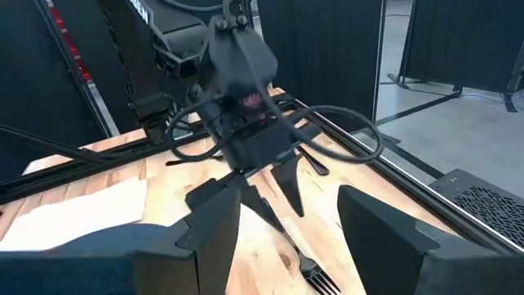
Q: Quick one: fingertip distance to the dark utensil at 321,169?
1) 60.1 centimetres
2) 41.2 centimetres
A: 2
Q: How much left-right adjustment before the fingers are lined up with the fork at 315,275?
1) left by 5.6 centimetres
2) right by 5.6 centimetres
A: 2
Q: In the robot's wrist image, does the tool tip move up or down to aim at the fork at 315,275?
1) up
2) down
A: 2
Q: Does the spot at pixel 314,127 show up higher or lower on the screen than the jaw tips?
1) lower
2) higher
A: 2
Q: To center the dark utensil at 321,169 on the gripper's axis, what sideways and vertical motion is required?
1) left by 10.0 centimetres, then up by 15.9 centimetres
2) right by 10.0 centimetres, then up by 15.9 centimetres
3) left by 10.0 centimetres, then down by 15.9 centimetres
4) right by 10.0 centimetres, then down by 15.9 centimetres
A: 4
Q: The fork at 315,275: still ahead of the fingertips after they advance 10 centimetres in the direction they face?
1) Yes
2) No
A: 1
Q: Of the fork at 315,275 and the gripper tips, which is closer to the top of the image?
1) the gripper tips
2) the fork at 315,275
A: 1
